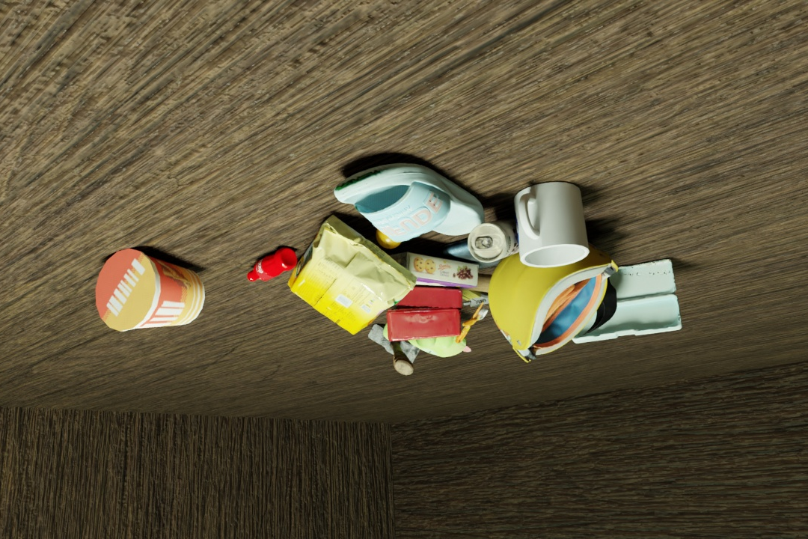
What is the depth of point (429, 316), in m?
1.137
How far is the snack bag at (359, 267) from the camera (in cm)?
105.6
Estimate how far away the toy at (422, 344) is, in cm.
148.3
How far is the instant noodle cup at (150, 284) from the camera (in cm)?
109.2
